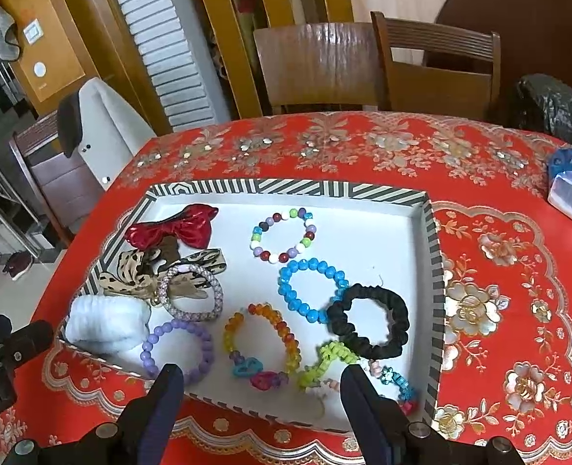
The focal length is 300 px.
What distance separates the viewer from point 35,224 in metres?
1.645

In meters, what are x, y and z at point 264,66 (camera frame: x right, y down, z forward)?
(-0.054, -0.520, 0.835)

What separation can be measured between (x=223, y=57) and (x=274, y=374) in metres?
0.964

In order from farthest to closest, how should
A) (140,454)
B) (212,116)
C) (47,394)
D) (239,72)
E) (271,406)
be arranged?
(212,116) → (239,72) → (47,394) → (271,406) → (140,454)

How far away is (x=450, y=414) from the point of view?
0.167m

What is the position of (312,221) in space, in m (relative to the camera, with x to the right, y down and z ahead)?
(0.027, -0.012, 0.315)

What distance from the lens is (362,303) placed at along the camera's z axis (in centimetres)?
24.0

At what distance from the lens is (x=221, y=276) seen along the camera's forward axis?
28.1cm

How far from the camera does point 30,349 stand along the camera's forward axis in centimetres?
11.1

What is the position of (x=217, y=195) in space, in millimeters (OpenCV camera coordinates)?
(-79, -45, 350)

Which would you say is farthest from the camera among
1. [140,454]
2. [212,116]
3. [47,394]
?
[212,116]

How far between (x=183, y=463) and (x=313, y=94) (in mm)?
940

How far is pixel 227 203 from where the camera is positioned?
1.168 feet

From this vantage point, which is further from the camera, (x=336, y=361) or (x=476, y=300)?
(x=476, y=300)

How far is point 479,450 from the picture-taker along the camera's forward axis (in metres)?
0.059

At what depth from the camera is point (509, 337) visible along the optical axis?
199 mm

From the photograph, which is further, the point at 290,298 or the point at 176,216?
the point at 176,216

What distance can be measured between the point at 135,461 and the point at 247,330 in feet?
0.603

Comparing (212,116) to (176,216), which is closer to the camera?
(176,216)

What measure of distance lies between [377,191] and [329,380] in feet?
0.609

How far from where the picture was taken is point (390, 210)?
0.302m

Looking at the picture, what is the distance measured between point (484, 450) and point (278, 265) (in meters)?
0.236

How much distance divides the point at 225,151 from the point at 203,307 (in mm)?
285
